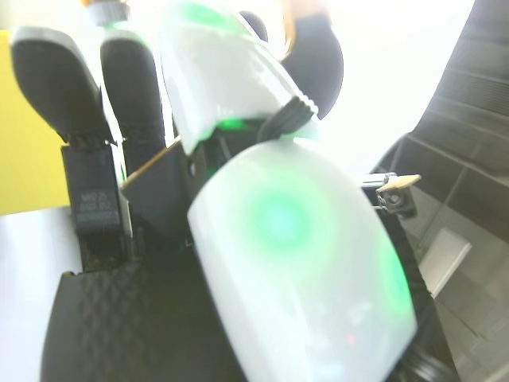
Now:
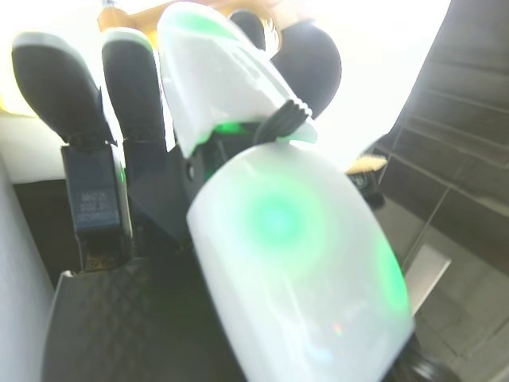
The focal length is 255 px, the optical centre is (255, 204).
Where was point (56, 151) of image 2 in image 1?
hidden
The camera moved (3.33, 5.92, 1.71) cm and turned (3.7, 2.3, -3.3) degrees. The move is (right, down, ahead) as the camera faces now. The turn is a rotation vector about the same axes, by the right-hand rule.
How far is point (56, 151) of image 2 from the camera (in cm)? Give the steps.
Same point in image 1: hidden, so can't triangulate
Depth by eye ≈ 36.0 cm
